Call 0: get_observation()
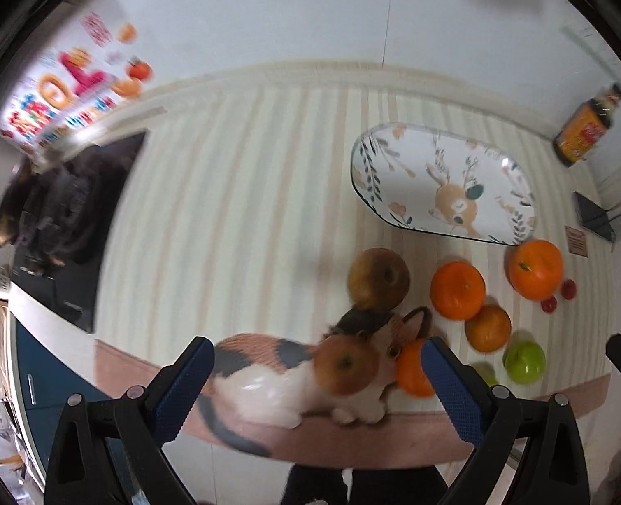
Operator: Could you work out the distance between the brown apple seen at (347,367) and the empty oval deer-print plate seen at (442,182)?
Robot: It comes to 10.1 inches.
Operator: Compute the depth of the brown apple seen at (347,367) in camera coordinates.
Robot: I'd estimate 8.3 inches.
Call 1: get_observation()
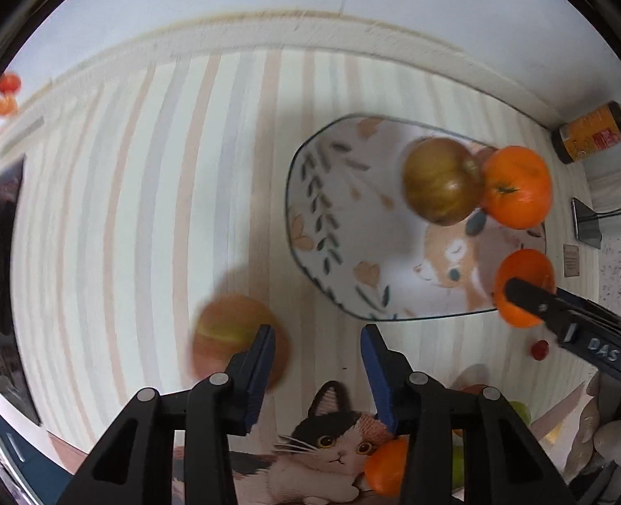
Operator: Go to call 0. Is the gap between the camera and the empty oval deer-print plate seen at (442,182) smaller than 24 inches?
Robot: yes
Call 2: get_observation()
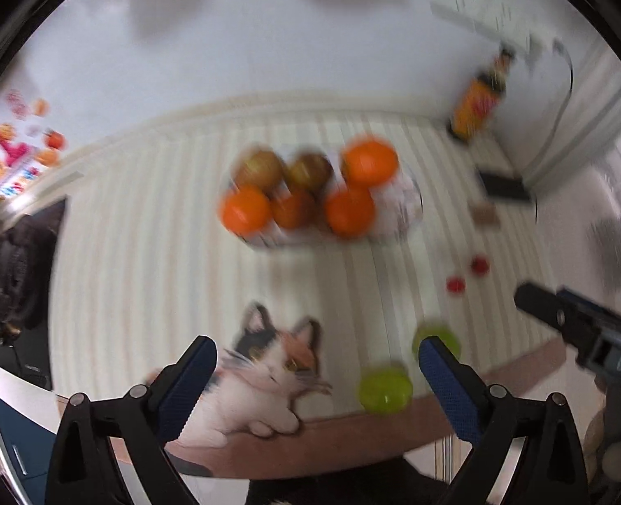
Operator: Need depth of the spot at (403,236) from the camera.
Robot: Approximately 13.3 inches.
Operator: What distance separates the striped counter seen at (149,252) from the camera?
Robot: I'd say 12.4 inches.
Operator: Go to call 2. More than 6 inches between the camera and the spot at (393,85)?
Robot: yes
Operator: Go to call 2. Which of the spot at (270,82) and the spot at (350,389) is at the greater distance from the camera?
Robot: Looks like the spot at (270,82).
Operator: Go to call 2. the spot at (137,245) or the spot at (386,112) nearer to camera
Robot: Pretty sure it's the spot at (137,245).
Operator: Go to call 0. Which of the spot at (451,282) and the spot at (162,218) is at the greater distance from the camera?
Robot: Probably the spot at (162,218).
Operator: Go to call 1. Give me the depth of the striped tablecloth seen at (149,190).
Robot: It's about 7.6 inches away.
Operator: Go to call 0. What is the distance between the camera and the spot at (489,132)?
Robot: It's roughly 12.7 inches from the lens.
